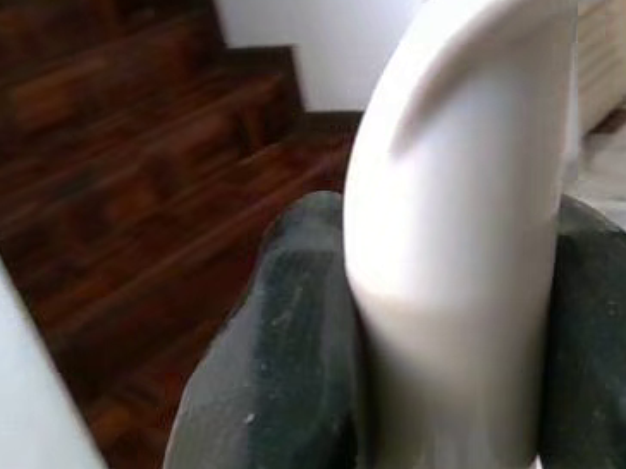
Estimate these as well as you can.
Does the spot at (40, 445) or the spot at (360, 267) sit farther from the camera?
1) the spot at (360, 267) 2) the spot at (40, 445)
Answer: 2) the spot at (40, 445)
What is the distance between the camera and the spot at (566, 294)?
1) 2.5 cm 2) 4.1 cm 3) 6.7 cm
Answer: 3) 6.7 cm
Give the depth of the spot at (432, 275) relative to the camera.
1) 3.9 cm 2) 10.0 cm 3) 2.5 cm 4) 6.3 cm
Answer: 4) 6.3 cm
distance from the spot at (348, 270) to the spot at (360, 267)?
Answer: 0.3 cm.
Is the spot at (348, 270) less than 3 cm out from the lens?
1) No 2) Yes
Answer: 1) No
Please tell me the depth of the spot at (451, 433) as seen from the camera.
1) 15.7 cm 2) 33.8 cm 3) 7.3 cm
Answer: 3) 7.3 cm
